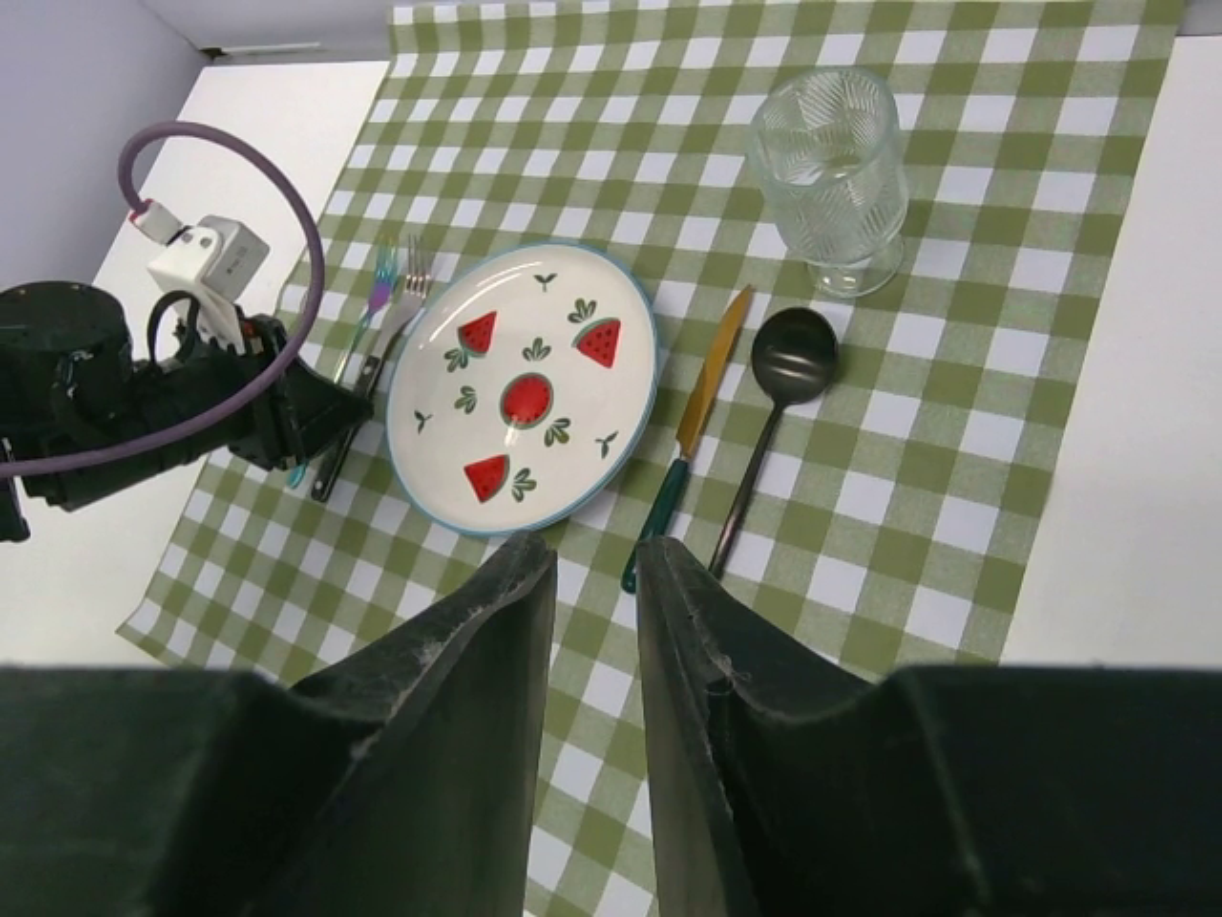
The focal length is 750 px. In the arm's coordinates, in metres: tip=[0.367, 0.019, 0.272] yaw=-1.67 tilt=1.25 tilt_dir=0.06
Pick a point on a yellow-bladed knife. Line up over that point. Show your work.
Yellow-bladed knife: pixel (701, 396)
Going straight down, the gripper lands at: (818, 652)
Error right in the image ≈ -0.055 m
Error up in the image ≈ 0.149 m
Image right, in the arm's axes = (cos(yaw), sin(yaw)) = (cos(-1.67), sin(-1.67)) = (-0.099, -0.995)
Image up, in the arm's axes = (-sin(yaw), cos(yaw)) = (0.995, -0.099)
Move = error right * image right + error up * image up = -0.055 * (-0.099, -0.995) + 0.149 * (0.995, -0.099) = (0.154, 0.040) m
Target = tip + move = (0.367, 0.019) + (0.154, 0.040) = (0.521, 0.059) m
Distance to move = sqrt(0.154^2 + 0.040^2) = 0.159 m
Lined up already (within 0.02 m)? 0.159 >= 0.02, so no
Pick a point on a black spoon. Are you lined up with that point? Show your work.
Black spoon: pixel (795, 352)
Going straight down, the gripper lands at: (818, 652)
Error right in the image ≈ 0.006 m (measured parallel to the ground, though from here the point appears left of the landing spot)
Error up in the image ≈ 0.156 m
Image right, in the arm's axes = (cos(yaw), sin(yaw)) = (cos(-1.67), sin(-1.67)) = (-0.099, -0.995)
Image up, in the arm's axes = (-sin(yaw), cos(yaw)) = (0.995, -0.099)
Move = error right * image right + error up * image up = 0.006 * (-0.099, -0.995) + 0.156 * (0.995, -0.099) = (0.155, -0.021) m
Target = tip + move = (0.367, 0.019) + (0.155, -0.021) = (0.522, -0.002) m
Distance to move = sqrt(0.155^2 + (-0.021)^2) = 0.156 m
Lined up (within 0.02 m)? 0.156 >= 0.02, so no
